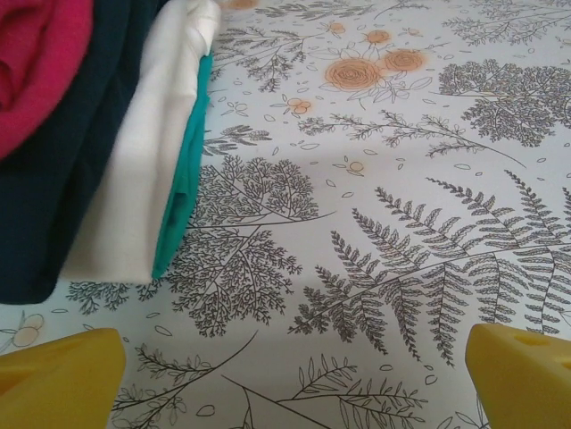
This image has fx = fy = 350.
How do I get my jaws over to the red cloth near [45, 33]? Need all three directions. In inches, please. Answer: left 3.3 / up 3.0 / forward 2.4
